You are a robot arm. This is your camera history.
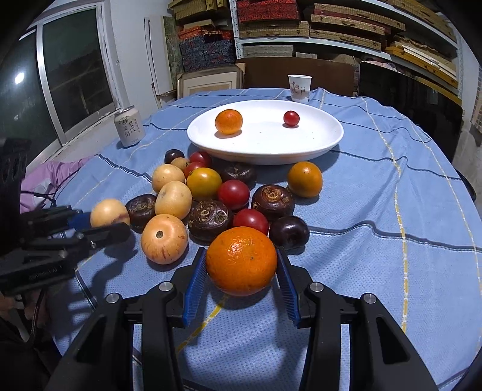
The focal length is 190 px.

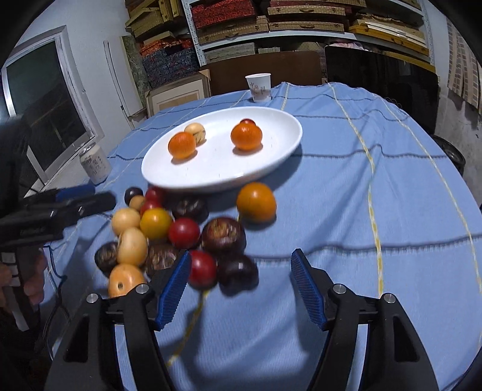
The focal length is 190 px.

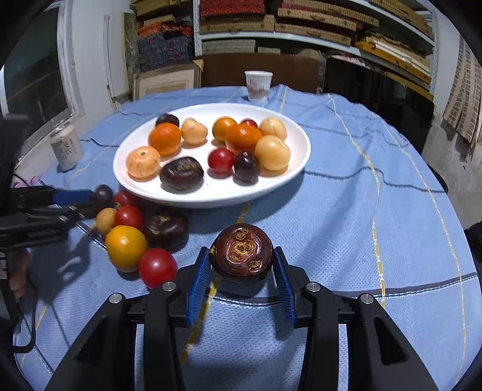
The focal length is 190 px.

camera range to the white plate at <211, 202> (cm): 14.0
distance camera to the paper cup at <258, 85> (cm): 40.4
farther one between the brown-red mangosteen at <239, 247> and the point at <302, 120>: point at <302, 120>
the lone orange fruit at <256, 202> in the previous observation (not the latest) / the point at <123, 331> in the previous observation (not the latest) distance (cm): 18.5
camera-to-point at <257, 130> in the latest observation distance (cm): 21.4
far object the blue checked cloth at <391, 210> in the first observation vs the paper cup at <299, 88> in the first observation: paper cup
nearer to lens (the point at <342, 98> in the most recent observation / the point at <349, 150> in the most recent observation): point at <349, 150> in the most recent observation
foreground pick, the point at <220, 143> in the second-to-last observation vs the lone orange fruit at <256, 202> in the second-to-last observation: lone orange fruit at <256, 202> in the second-to-last observation
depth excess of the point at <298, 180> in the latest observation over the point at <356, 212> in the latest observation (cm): 4.1
